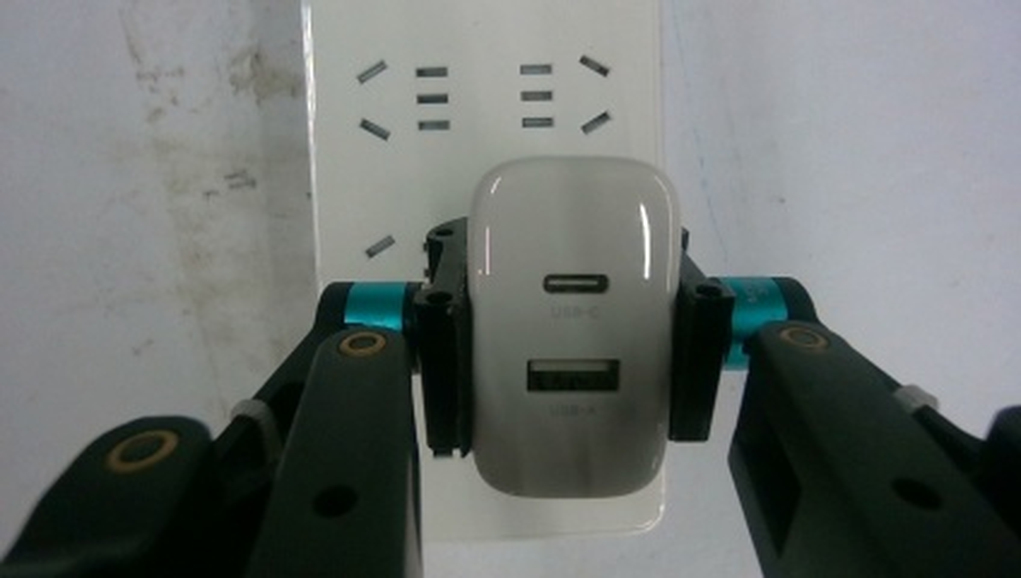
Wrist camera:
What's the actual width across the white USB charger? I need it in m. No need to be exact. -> 0.03
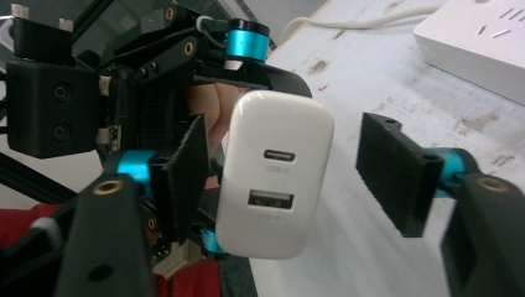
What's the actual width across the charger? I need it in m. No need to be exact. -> 0.03
